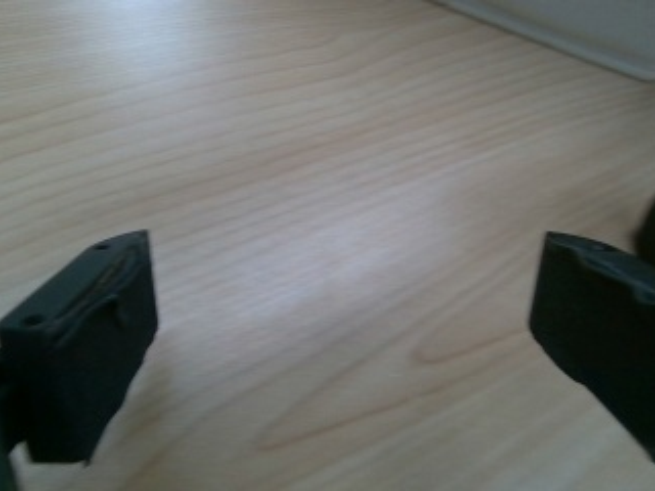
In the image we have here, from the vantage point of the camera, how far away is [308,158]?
156 millimetres

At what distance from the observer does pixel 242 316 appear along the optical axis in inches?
4.85

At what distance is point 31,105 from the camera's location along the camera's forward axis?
13.9cm

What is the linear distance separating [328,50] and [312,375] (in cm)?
13.5

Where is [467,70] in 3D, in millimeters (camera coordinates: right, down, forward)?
(62, -78, 202)

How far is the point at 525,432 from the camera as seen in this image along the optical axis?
128 mm

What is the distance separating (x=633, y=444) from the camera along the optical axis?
0.13 meters

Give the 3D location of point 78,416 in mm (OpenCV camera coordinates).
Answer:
(-37, 25, 63)

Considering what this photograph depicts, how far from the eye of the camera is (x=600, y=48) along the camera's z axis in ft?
0.72

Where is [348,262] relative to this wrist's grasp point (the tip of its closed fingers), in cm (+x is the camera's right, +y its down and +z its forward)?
(0.4, 0.3, 2.8)

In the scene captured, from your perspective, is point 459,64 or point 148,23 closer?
point 148,23

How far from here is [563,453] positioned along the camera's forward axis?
0.13 metres

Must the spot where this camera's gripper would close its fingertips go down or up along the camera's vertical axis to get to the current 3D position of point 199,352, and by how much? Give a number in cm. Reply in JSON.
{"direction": "down", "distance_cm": 2.6}

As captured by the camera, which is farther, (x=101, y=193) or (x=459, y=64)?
(x=459, y=64)

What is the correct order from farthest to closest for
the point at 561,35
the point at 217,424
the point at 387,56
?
the point at 561,35 > the point at 387,56 > the point at 217,424

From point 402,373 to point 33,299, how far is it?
95 mm

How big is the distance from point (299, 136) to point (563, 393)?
4.67 inches

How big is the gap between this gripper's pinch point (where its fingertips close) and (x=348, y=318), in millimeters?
27

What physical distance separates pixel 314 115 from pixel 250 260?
66 mm

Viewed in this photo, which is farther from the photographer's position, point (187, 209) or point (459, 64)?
point (459, 64)

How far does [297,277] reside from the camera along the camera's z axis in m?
0.13

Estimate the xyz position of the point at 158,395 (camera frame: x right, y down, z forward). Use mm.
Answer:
(-42, 38, 108)

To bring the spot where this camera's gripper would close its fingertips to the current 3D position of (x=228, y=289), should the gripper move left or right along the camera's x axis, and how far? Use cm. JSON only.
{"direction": "left", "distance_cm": 3.1}

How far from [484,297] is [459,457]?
0.163 ft

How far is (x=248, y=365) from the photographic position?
0.385 ft

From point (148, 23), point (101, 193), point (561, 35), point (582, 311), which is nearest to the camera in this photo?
point (582, 311)

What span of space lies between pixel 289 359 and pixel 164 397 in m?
0.03
